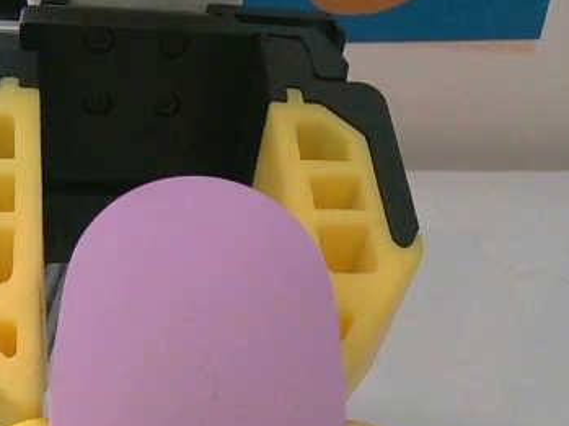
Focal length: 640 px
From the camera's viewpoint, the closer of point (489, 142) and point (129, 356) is point (129, 356).
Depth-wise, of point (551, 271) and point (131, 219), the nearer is point (131, 219).
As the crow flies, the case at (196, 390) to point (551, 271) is 58.6 cm.
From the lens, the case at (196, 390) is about 8.1 cm away.
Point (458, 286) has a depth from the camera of 58.7 cm.
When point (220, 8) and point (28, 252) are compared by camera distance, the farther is point (220, 8).
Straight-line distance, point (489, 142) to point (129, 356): 77.3 cm.
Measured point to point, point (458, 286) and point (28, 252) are 52.7 cm apart.
